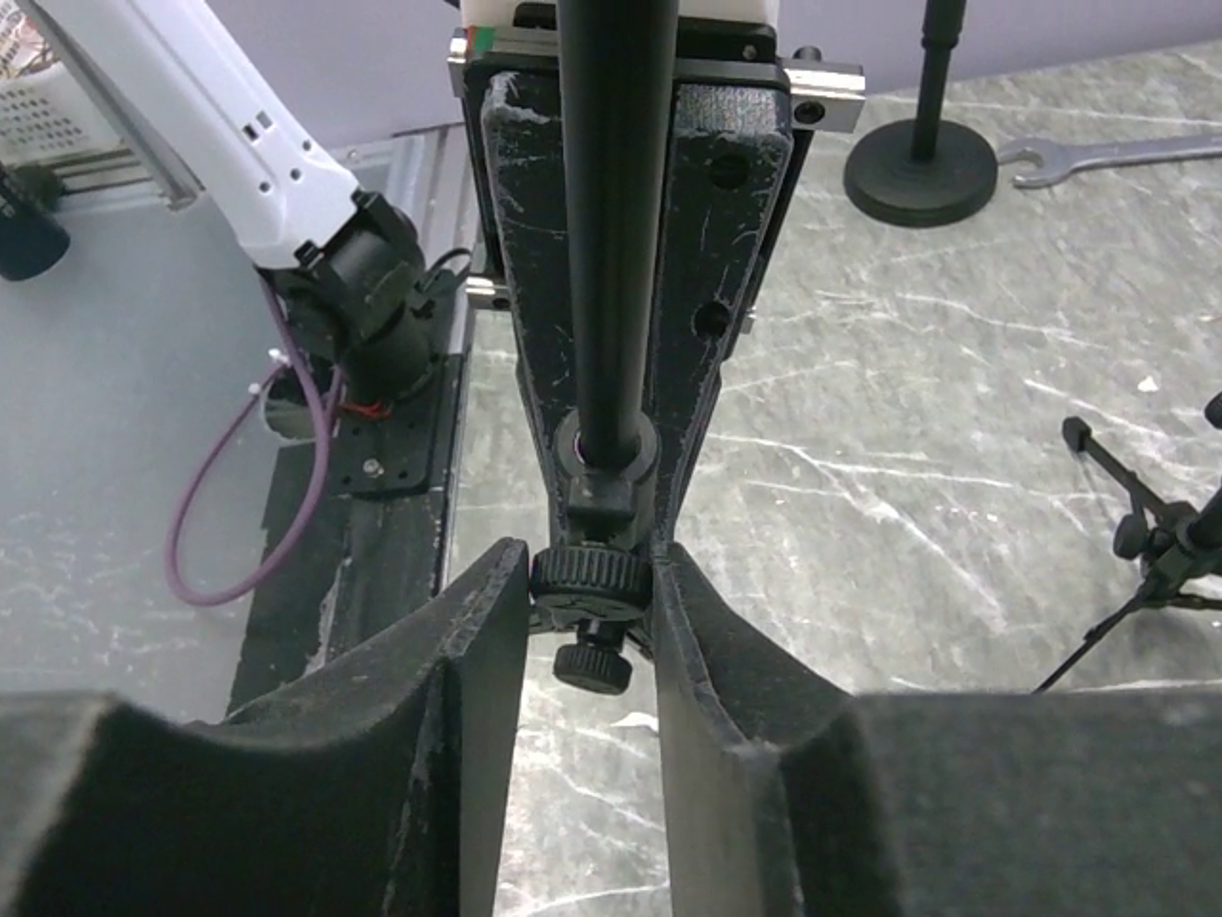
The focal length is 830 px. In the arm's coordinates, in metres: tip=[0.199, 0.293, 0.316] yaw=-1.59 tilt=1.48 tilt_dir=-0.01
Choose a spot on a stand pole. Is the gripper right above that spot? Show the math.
Stand pole: pixel (611, 249)
Where the gripper would land: (588, 558)
Offset right in the image ≈ 0.016 m
Offset up in the image ≈ 0.004 m
Image right, in the arm's axes = (cos(yaw), sin(yaw)) = (cos(-1.59), sin(-1.59)) = (-0.019, -1.000)
Image up, in the arm's axes = (-sin(yaw), cos(yaw)) = (1.000, -0.019)
Move = offset right * image right + offset up * image up = 0.016 * (-0.019, -1.000) + 0.004 * (1.000, -0.019) = (0.004, -0.016) m
New position = tip + move = (0.199, 0.293) + (0.004, -0.016) = (0.203, 0.277) m
Distance to move = sqrt(0.004^2 + (-0.016)^2) = 0.016 m
Lined up (within 0.02 m)? 0.016 < 0.02, so yes
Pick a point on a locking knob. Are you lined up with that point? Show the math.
Locking knob: pixel (587, 574)
Where the gripper would land: (588, 558)
Offset right in the image ≈ 0.001 m
Offset up in the image ≈ -0.005 m
Image right, in the arm's axes = (cos(yaw), sin(yaw)) = (cos(-1.59), sin(-1.59)) = (-0.019, -1.000)
Image up, in the arm's axes = (-sin(yaw), cos(yaw)) = (1.000, -0.019)
Move = offset right * image right + offset up * image up = 0.001 * (-0.019, -1.000) + (-0.005) * (1.000, -0.019) = (-0.005, -0.001) m
New position = tip + move = (0.199, 0.293) + (-0.005, -0.001) = (0.194, 0.292) m
Distance to move = sqrt((-0.005)^2 + (-0.001)^2) = 0.005 m
Lined up (within 0.02 m)? 0.005 < 0.02, so yes
